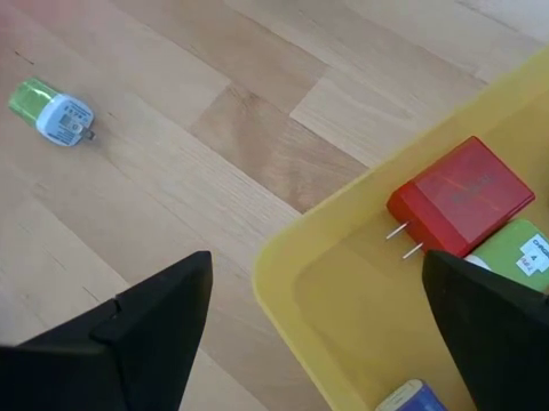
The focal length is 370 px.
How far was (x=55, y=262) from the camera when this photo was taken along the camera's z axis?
225mm

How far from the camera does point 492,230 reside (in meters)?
0.174

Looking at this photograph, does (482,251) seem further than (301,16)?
No

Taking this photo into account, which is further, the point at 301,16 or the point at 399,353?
the point at 301,16

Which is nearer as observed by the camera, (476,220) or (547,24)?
(476,220)

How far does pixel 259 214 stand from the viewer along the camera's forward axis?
22.1 centimetres

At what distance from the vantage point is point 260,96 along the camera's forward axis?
0.246 meters

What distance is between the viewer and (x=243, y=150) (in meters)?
0.235

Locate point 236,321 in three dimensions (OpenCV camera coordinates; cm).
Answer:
(-2.1, 6.3, 20.3)

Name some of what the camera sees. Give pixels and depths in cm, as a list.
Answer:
- yellow plastic tray [301, 268]: 20.8 cm

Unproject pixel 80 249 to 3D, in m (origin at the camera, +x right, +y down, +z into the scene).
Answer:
(-0.116, 0.026, 0.226)

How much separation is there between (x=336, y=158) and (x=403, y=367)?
122mm

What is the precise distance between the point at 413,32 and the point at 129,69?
19.9 cm

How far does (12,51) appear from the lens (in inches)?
11.05

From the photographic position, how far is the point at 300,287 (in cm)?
20.5

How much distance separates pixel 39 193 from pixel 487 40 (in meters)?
0.311

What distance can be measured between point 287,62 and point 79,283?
0.192 meters

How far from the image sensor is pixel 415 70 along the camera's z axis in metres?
0.239
